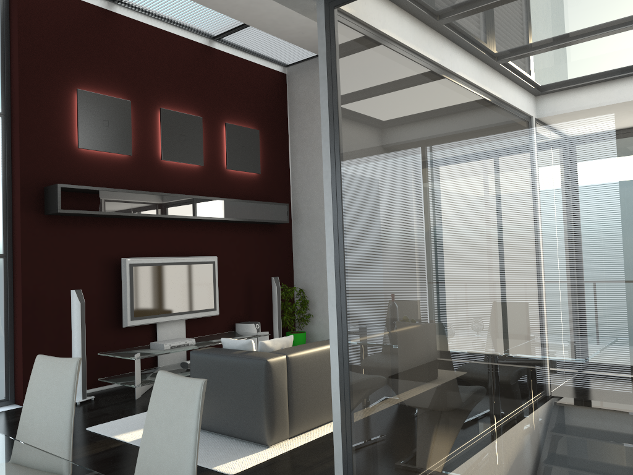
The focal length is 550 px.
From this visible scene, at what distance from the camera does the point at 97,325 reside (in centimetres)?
629

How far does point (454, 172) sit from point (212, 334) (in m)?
5.72

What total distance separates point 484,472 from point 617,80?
5.24 ft

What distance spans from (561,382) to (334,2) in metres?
2.04

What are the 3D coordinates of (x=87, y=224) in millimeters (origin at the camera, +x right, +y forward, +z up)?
(-2616, 6263, 152)

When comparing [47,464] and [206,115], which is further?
[206,115]

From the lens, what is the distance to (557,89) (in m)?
2.08

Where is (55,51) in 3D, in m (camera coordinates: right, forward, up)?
(-2.90, 6.09, 2.07)

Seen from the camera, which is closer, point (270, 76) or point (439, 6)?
point (439, 6)

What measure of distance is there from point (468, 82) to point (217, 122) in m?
6.03

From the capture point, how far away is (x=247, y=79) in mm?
8400

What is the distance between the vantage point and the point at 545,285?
2.10m

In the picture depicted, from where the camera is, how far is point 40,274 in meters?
5.82

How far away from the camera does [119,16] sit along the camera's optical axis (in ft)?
22.1

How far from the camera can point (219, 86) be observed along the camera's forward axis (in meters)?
7.95

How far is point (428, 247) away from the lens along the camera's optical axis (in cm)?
242

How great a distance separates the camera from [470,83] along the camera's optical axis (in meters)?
2.30

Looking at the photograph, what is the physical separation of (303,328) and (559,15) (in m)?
6.86

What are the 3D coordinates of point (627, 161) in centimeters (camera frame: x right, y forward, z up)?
(110, 193, 27)

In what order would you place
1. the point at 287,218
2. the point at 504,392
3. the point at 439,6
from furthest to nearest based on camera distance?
1. the point at 287,218
2. the point at 439,6
3. the point at 504,392

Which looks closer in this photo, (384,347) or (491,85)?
(491,85)

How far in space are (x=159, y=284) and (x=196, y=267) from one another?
62cm

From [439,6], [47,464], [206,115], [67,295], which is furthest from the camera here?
[206,115]
